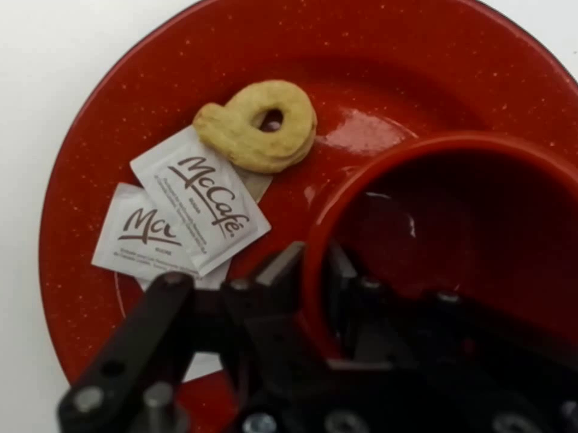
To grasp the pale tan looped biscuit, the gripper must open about 47 millimeters.
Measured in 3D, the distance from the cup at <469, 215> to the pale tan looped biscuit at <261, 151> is 98 millimeters.
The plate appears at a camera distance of 198 millimeters.
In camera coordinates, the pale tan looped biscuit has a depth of 200 millimeters.
